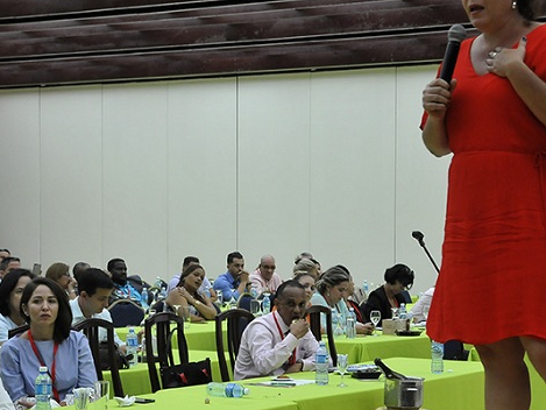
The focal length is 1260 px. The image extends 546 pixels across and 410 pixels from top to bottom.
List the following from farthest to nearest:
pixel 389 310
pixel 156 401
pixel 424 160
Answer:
pixel 424 160
pixel 389 310
pixel 156 401

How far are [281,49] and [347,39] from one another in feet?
5.05

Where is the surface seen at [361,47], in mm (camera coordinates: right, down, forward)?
(1048, -1868, 14970)

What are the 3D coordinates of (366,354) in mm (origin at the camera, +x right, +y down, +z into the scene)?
(552, 887, 7436)

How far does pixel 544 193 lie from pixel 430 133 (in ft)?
0.90

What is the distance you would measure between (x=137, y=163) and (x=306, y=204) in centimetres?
261

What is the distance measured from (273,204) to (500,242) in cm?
1340

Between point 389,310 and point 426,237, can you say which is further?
point 426,237

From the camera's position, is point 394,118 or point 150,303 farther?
point 394,118

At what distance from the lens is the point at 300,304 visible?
20.5 feet

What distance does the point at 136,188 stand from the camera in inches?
671

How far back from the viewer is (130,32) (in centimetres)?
1389

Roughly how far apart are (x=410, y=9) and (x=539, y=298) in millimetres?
10018

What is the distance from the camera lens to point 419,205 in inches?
598

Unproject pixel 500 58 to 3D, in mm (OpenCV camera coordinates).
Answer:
(461, -297, 2569)

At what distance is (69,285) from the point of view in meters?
9.89

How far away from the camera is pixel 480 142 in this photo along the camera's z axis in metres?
2.67

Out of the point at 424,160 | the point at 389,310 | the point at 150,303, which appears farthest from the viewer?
the point at 424,160

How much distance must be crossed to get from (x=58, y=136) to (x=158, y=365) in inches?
458

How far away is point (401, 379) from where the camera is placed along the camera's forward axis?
15.2 feet

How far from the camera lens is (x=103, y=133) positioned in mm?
17249

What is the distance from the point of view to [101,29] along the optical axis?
13.8 meters

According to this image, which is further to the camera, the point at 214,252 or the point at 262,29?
the point at 214,252
